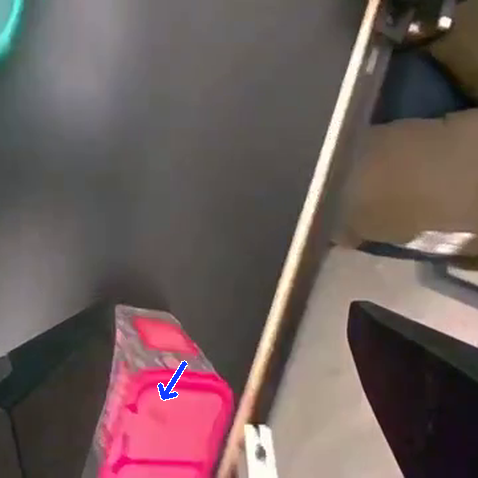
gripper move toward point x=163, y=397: 2.3 cm left; 6.2 cm down; 4.4 cm forward
